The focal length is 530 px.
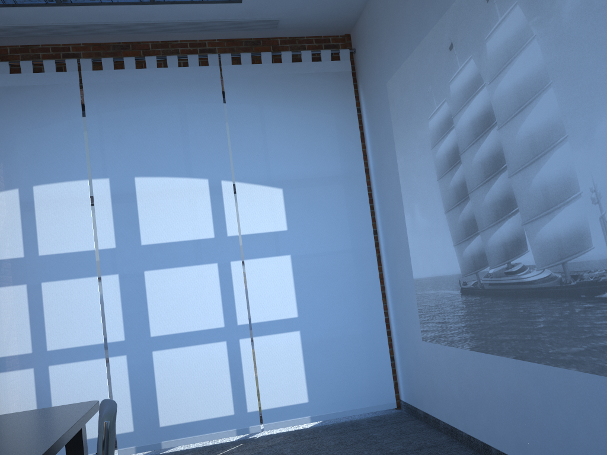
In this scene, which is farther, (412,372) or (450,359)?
(412,372)

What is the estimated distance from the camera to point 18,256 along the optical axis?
4.78 meters

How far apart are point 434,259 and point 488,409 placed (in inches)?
47.6

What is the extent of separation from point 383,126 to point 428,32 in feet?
3.91

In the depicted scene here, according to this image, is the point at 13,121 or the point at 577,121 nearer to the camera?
the point at 577,121

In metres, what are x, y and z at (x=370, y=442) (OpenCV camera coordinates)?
(0.56, 1.62, 4.38)

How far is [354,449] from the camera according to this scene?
4.26 metres

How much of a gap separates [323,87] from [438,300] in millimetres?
2586

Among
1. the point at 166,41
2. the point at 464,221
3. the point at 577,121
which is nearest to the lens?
the point at 577,121

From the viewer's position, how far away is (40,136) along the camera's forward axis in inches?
194

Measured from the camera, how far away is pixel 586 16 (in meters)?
2.39

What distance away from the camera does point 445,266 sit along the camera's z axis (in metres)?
4.05

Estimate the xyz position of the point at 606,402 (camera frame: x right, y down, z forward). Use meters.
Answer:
(1.46, 0.74, 2.53)

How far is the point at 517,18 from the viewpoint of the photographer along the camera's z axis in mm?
2875

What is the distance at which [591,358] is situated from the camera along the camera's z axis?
2.59m

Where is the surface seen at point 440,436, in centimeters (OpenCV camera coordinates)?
(113, 155, 432)

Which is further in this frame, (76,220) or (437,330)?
(76,220)

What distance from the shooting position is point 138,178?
199 inches

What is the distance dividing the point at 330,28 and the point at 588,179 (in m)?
3.76

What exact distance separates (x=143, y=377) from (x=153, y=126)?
240 cm

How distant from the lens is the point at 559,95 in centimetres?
262

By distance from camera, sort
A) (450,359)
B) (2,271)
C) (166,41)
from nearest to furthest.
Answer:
(450,359), (2,271), (166,41)

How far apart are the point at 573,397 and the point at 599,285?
664 millimetres
